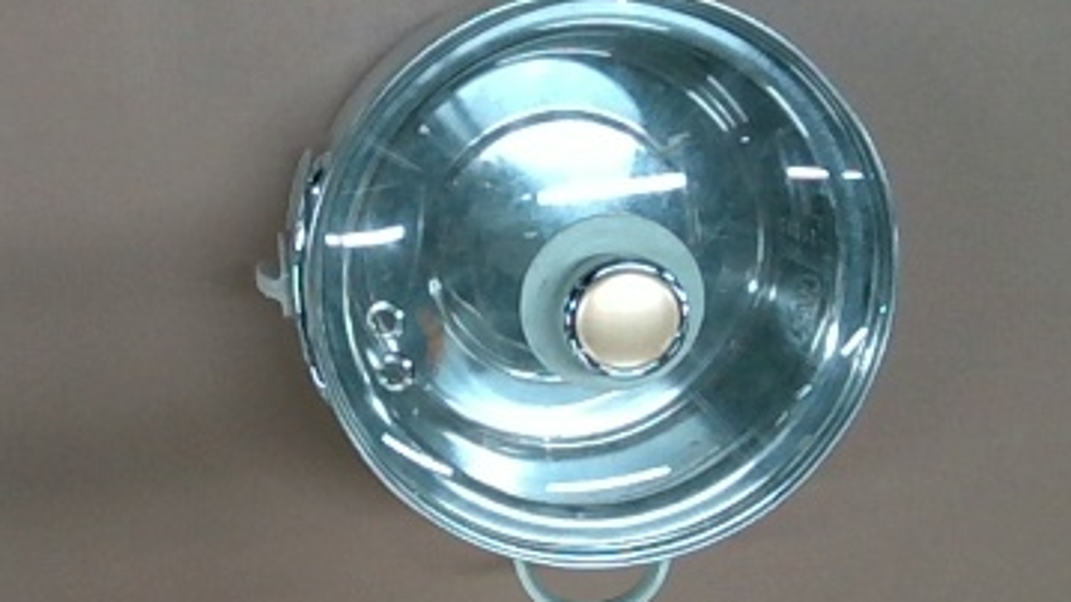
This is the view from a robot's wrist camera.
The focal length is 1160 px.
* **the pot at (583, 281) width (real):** 23.8 centimeters
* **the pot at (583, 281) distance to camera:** 41.9 centimeters
